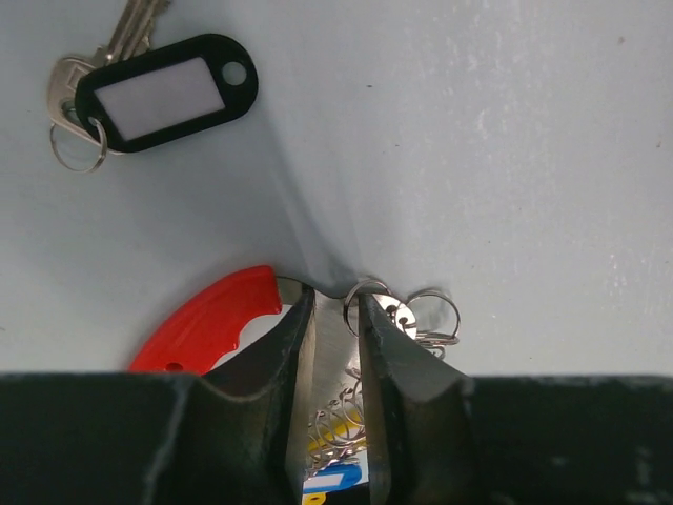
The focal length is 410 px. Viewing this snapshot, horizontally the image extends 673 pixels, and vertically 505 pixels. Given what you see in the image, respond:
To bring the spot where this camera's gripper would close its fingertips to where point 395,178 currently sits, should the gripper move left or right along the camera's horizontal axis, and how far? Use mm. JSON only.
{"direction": "right", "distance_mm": 20}

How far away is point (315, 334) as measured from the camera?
0.166m

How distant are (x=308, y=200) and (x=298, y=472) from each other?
3.14 inches

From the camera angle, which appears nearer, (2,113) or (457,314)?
(2,113)

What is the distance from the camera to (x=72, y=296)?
143 mm

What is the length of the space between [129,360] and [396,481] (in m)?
0.131

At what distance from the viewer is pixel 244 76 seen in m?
0.109

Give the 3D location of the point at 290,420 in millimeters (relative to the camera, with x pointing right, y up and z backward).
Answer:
(-11, -37, -92)

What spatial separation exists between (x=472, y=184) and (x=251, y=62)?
78 mm

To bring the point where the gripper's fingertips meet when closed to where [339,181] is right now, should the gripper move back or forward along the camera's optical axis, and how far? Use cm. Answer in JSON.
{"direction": "back", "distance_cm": 1.9}

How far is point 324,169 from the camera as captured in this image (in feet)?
0.419

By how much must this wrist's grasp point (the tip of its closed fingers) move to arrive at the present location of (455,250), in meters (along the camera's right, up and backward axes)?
(0.044, 0.019, -0.001)

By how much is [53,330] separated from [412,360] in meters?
0.137

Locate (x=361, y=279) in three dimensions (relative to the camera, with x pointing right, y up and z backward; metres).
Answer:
(0.008, -0.009, -0.153)

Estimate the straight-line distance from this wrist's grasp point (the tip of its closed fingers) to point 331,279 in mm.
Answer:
9

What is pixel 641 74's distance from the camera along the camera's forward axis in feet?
0.398

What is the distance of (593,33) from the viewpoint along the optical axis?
0.372 feet

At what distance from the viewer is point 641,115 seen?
12.9 cm

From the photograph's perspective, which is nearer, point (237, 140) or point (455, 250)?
point (237, 140)

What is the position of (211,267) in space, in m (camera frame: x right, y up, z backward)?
(-0.045, -0.004, -0.143)

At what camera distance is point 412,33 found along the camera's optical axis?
109 millimetres

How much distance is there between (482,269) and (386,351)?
79 mm

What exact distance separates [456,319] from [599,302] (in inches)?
2.50

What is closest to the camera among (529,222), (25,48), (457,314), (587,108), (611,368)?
(25,48)

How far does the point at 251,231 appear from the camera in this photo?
137 mm

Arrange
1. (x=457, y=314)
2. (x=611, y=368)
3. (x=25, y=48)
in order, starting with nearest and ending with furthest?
(x=25, y=48) → (x=457, y=314) → (x=611, y=368)
